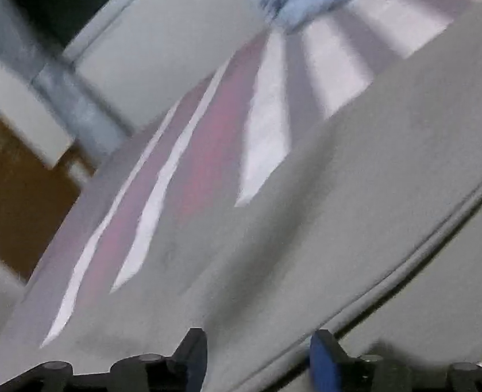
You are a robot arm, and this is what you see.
- I need the actual distance from point column 17, row 171 to point column 138, row 47, not the on-screen one. Answer in feet. Round it. Return JSON.
- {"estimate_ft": 3}
- Relative to the camera, is point column 10, row 351 nearer than point column 49, row 153? Return JSON.
- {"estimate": true}
- Find the distance between point column 157, row 54 and the camera. Answer in feet. Round it. Return JSON.
- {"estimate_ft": 6}
- For this image, determine the depth of point column 138, row 47. Answer in feet. Round it. Return JSON.
- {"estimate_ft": 6}
- What depth does the camera see point column 137, row 77 at (feet)? Round it. Return JSON.
- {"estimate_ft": 6}
- what's the real distance point column 137, row 77 to point column 10, row 351
Answer in feet. Round it. Return JSON.
- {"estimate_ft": 5}
- What's the length of the vector from point column 161, row 92 to point column 49, row 153 (feet)? Round it. Return JSON.
- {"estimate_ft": 2}
- Where along the depth axis is point column 161, row 92, counting from the camera (feet)? Round it. Return JSON.
- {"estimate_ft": 6}
